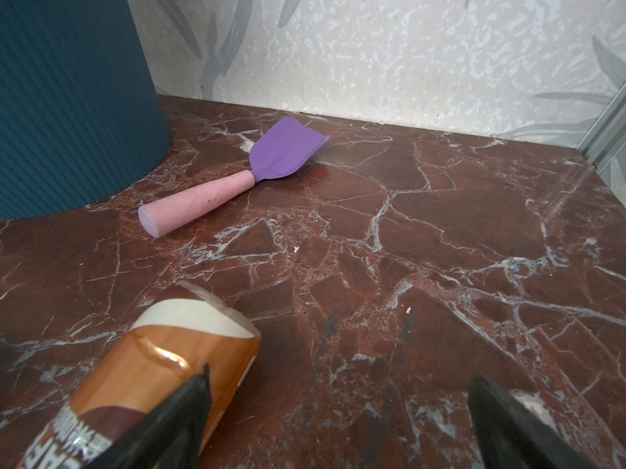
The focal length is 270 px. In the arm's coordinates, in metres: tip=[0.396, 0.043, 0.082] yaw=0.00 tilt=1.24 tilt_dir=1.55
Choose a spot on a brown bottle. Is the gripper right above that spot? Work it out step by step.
Brown bottle: at (160, 357)
Spot straight below the gripper: (326, 431)
Gap right in the picture ≈ -0.070 m
Gap up in the picture ≈ 0.014 m
Picture right, in the arm's axes = (cos(yaw), sin(yaw)) = (cos(0.00), sin(0.00)) = (1.000, 0.000)
Picture up, in the arm's axes = (-sin(yaw), cos(yaw)) = (0.000, 1.000)
Move = gap right · picture right + gap up · picture up = -0.070 · (1.000, 0.000) + 0.014 · (0.000, 1.000) = (-0.070, 0.014) m
Target = tip + move = (0.396, 0.043) + (-0.070, 0.014) = (0.326, 0.057) m
Distance to move = √((-0.070)² + 0.014²) = 0.071 m
Lined up (within 0.02 m)? 0.071 ≥ 0.02, so no
